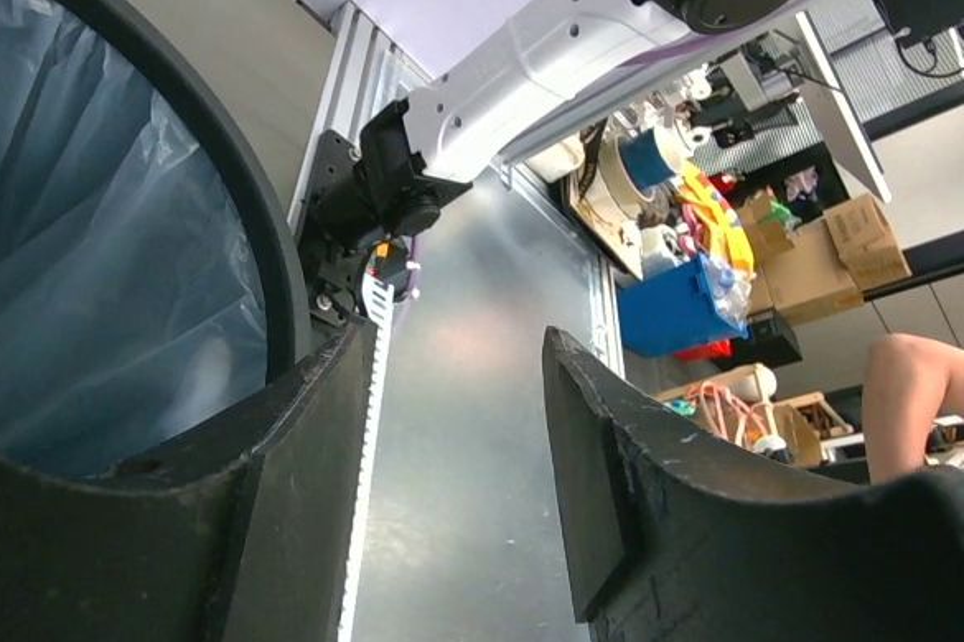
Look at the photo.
how far away is the trash bag seen at (86, 303) from the camera in this shot
[A] 7.8 inches
[B] 11.4 inches
[A] 7.8 inches
Am I to the right of the trash bag seen at (86, 303), meaning I should slide left?
[A] No
[B] Yes
[B] Yes
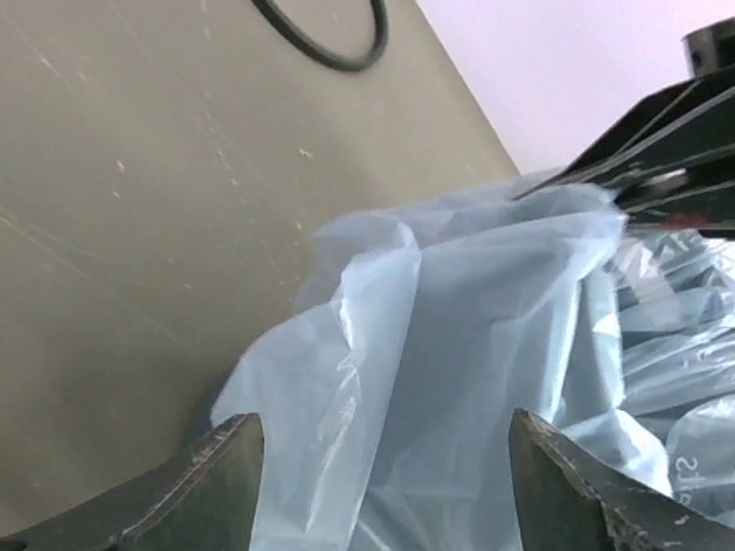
how far away is the trash bag seen at (456, 310) from the camera in this shot
[A] 3.6 inches
[B] 7.6 inches
[B] 7.6 inches
Am I to the right of the trash bag seen at (456, 310), meaning I should slide left?
[A] Yes
[B] No
[B] No
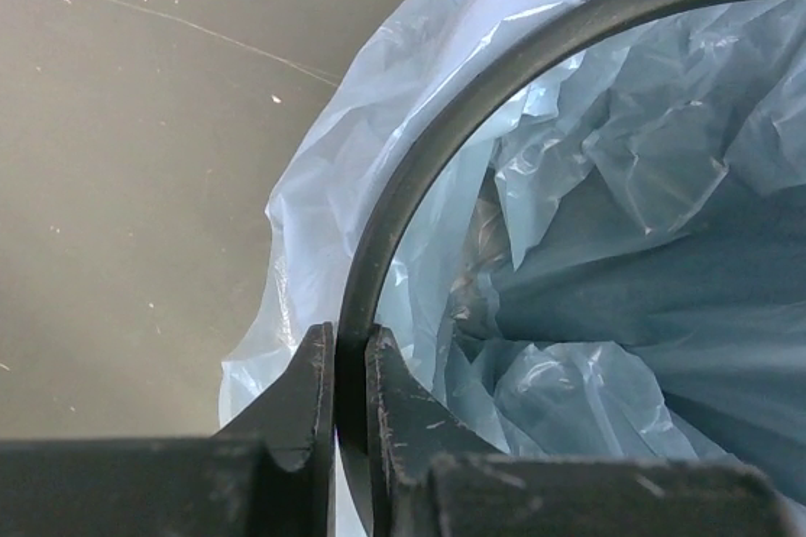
how far away is the trash bag seen at (595, 296) from the camera in this shot
[A] 18.1 inches
[B] 7.2 inches
[C] 11.5 inches
[D] 28.6 inches
[C] 11.5 inches
Am I to the right of the trash bag seen at (595, 296), meaning I should slide left?
[A] No
[B] Yes
[A] No
